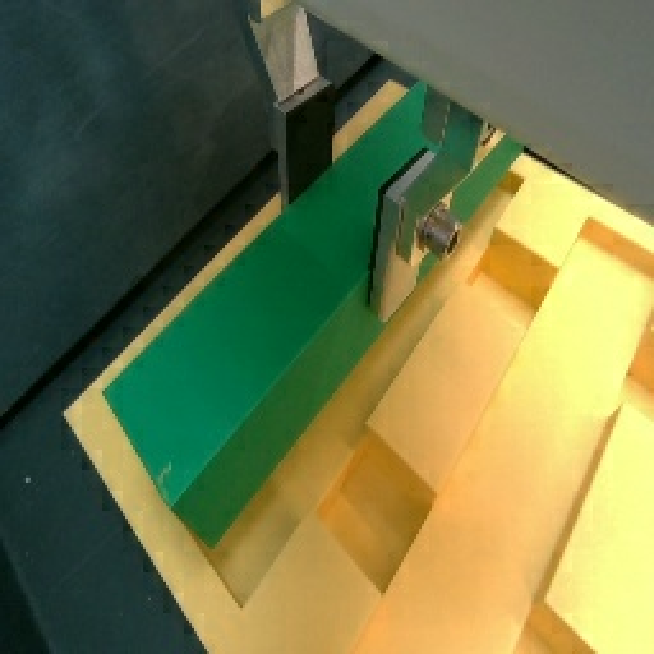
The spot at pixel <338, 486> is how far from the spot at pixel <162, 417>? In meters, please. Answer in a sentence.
The 3D distance between the spot at pixel <162, 417> and the spot at pixel <338, 486> comes to 0.081 m.

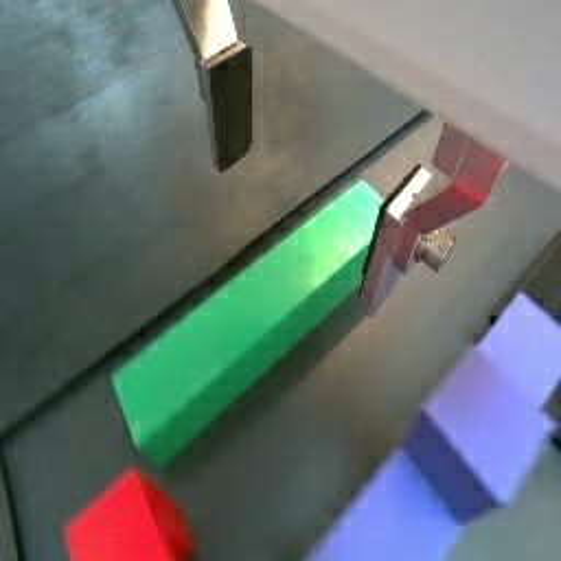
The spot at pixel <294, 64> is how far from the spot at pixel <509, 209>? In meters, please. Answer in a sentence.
The 3D distance between the spot at pixel <509, 209> and the spot at pixel <294, 64> comes to 0.202 m.

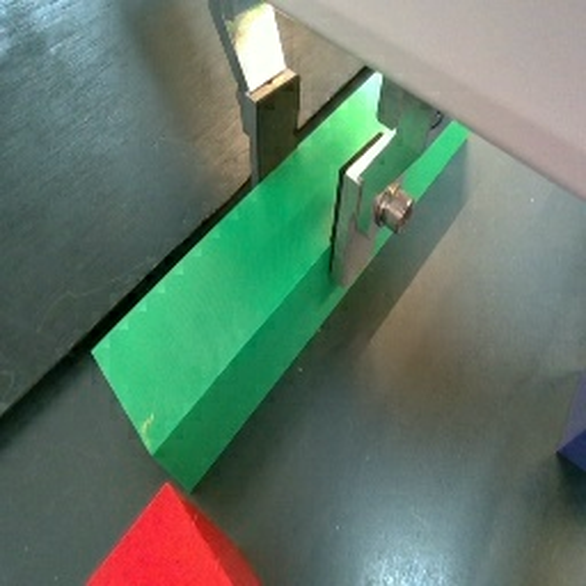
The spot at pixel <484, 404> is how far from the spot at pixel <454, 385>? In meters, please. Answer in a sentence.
The 3D distance between the spot at pixel <454, 385> and the spot at pixel <484, 404> comes to 0.011 m.

